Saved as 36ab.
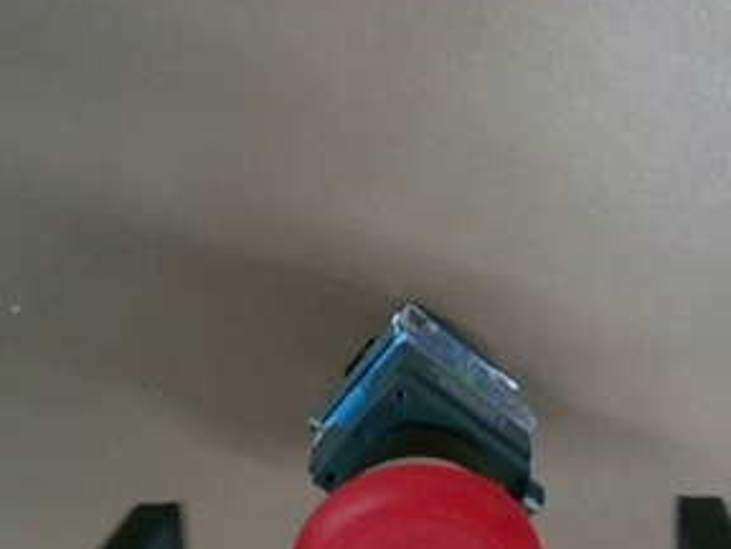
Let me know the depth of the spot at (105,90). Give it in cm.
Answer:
Approximately 20.8 centimetres.
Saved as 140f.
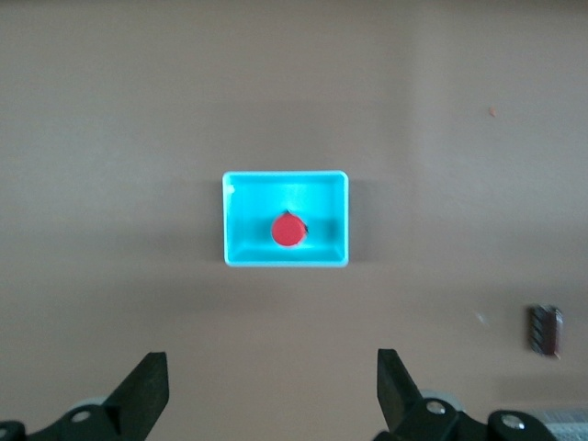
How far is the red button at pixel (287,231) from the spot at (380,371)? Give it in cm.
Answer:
Approximately 26.8 centimetres.
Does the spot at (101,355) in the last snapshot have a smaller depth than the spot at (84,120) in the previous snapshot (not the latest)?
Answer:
No.
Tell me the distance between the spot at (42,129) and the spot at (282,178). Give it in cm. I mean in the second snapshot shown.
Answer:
Approximately 34.1 centimetres.
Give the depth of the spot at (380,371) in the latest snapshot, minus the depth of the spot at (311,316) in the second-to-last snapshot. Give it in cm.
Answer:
-7.6 centimetres.
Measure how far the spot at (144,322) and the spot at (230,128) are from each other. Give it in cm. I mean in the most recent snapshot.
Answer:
Approximately 29.4 centimetres.
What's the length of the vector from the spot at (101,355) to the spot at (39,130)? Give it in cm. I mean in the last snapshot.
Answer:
Approximately 32.5 centimetres.
